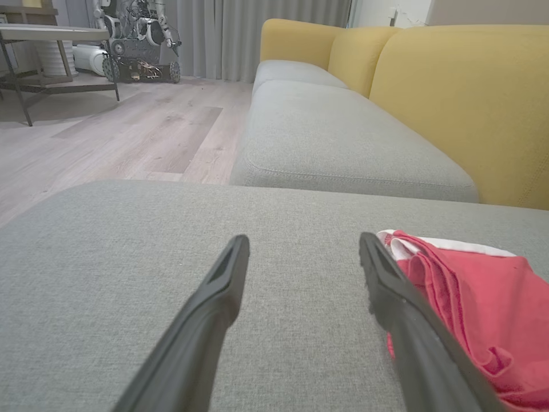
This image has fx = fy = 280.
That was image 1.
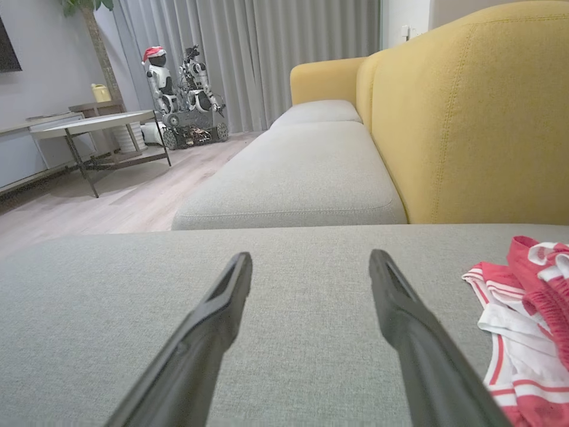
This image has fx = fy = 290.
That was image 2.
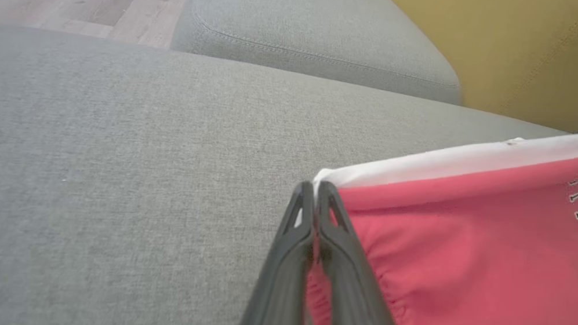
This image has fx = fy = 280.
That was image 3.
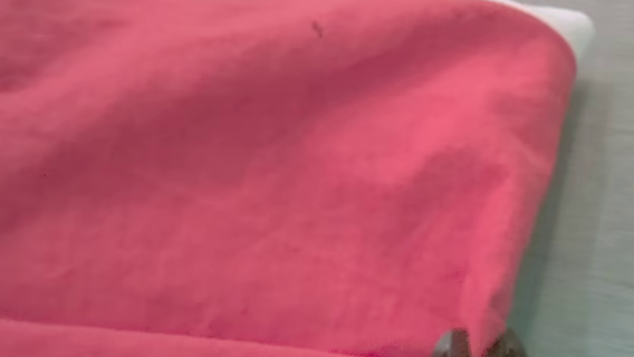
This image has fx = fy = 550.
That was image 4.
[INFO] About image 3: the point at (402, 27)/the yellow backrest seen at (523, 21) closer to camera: the yellow backrest seen at (523, 21)
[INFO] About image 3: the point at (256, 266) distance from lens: 0.147 metres
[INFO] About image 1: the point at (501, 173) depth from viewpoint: 0.581 metres
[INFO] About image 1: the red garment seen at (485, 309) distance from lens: 0.160 metres
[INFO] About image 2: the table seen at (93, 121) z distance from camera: 2.125 metres
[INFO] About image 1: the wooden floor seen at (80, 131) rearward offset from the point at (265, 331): 1.376 metres
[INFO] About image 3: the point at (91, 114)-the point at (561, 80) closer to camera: the point at (91, 114)
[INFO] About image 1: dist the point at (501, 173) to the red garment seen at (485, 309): 0.587 metres
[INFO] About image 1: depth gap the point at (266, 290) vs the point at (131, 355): 0.047 metres
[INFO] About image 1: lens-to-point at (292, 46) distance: 2.568 metres
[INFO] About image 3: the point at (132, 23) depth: 1.034 metres
